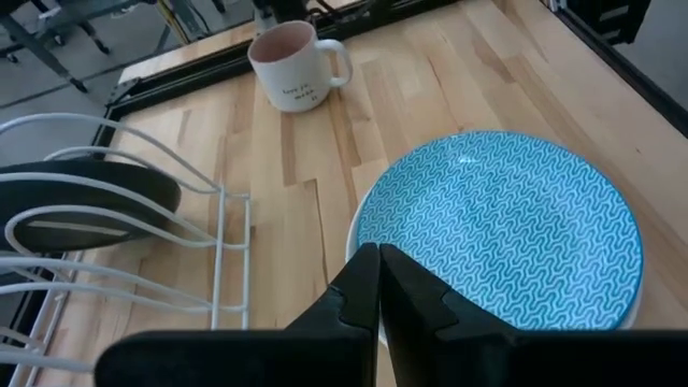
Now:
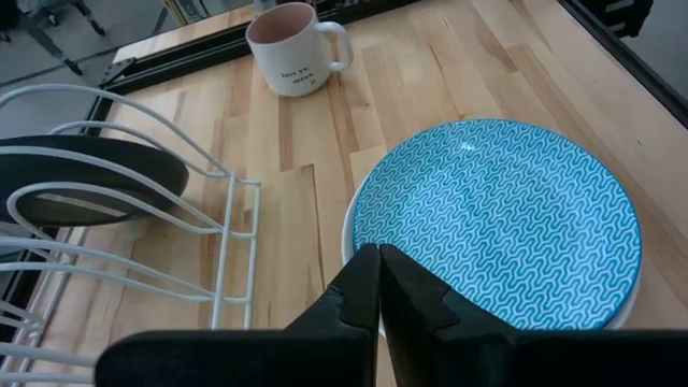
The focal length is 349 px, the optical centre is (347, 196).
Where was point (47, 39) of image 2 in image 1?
[53, 59]
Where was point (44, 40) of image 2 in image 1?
[50, 60]
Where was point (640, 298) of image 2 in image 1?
[644, 306]
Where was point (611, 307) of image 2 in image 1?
[614, 317]
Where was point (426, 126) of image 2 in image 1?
[426, 139]
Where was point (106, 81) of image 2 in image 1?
[113, 101]
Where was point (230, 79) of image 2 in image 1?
[233, 96]
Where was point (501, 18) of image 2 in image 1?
[497, 31]
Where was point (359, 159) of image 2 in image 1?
[361, 173]
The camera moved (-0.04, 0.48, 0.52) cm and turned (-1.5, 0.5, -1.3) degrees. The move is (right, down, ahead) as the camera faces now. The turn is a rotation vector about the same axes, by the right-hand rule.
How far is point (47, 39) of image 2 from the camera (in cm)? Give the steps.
In image 1: (53, 59)
Lens distortion: small
With the camera's turn undone = (53, 59) rotated by (1.5, -0.5, 1.3) degrees = (48, 40)
Parallax in x = 48 − 47 = 1 px, too small to triangulate
Depth ≈ 264.8 cm
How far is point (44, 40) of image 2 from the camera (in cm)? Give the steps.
In image 1: (50, 60)
Lens distortion: small
With the camera's turn undone = (50, 60) rotated by (1.5, -0.5, 1.3) degrees = (45, 41)
Parallax in x = 45 − 44 = 1 px, too small to triangulate
Depth ≈ 262.8 cm
